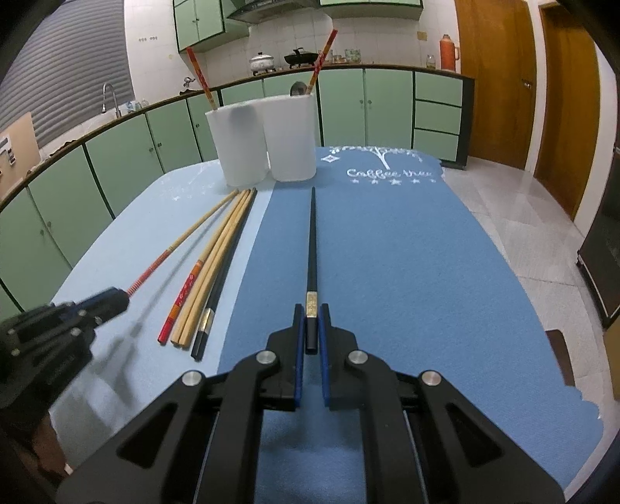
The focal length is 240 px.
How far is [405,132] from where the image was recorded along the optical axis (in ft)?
5.036

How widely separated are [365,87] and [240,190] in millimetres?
1631

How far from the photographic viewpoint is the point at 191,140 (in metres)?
1.580

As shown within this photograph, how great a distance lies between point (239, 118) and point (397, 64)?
2159 millimetres

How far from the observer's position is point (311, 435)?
0.098m

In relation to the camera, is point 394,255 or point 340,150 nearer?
point 394,255

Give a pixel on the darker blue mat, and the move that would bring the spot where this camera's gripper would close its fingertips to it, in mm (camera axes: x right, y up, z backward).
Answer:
(387,271), offset (60, 22, -54)

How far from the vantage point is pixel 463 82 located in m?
1.088

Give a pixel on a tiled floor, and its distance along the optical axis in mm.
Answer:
(503,216), 1062 mm

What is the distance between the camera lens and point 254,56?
5.923ft

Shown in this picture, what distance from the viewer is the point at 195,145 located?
64.54 inches

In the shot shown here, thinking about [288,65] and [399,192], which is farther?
[288,65]

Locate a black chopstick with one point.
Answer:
[312,240]

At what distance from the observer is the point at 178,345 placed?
0.470 ft

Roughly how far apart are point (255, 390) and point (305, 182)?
0.292 meters

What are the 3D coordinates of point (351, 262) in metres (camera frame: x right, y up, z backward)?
(0.033, -0.008, -0.194)

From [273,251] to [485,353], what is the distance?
193 mm

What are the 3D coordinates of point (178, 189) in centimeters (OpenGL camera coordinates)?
(-24.1, 11.7, -37.1)

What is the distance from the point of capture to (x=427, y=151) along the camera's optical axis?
1.572 meters
